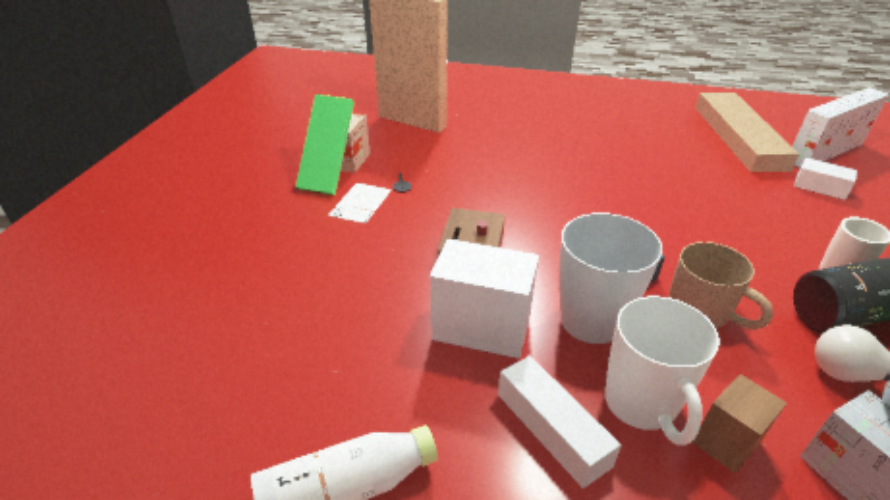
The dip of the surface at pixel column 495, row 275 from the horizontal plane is 0 degrees.
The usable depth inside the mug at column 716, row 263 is 2.4 inches.
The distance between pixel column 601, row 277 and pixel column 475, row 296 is 4.6 inches.
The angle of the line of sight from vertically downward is 52 degrees.
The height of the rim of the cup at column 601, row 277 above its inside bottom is 4.0 inches.
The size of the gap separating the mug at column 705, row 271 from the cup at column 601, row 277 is 1.8 inches.
